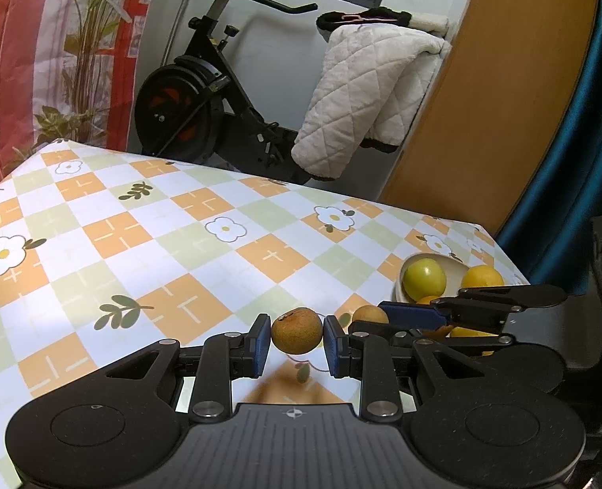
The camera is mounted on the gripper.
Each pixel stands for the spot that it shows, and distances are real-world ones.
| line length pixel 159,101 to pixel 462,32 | 110.7 cm |
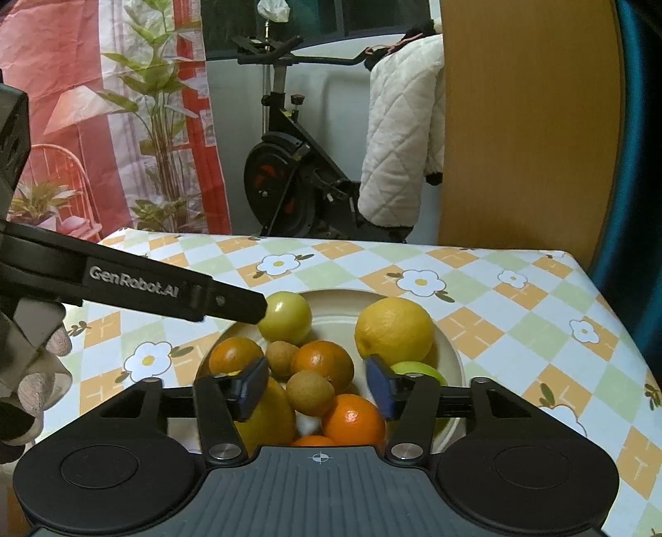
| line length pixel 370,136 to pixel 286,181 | 55.1 cm |
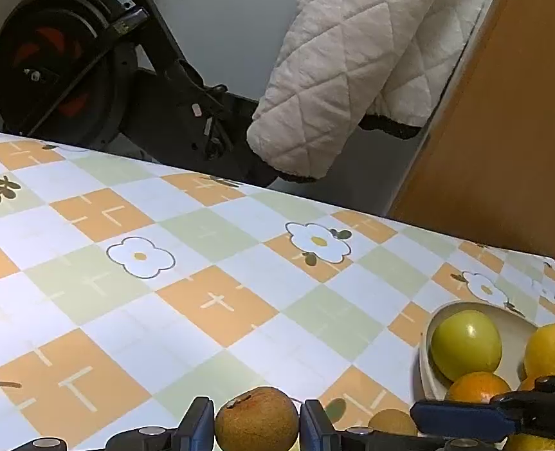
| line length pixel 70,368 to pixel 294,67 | 67.3 cm |
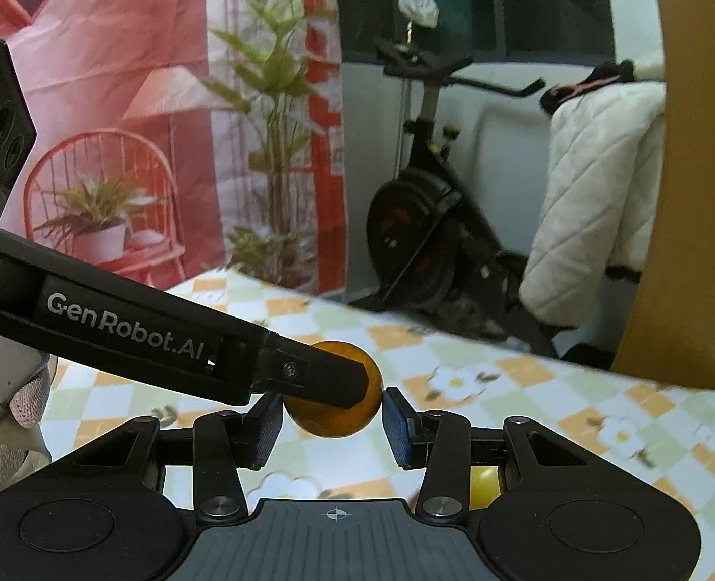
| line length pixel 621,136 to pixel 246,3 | 91.1 cm |
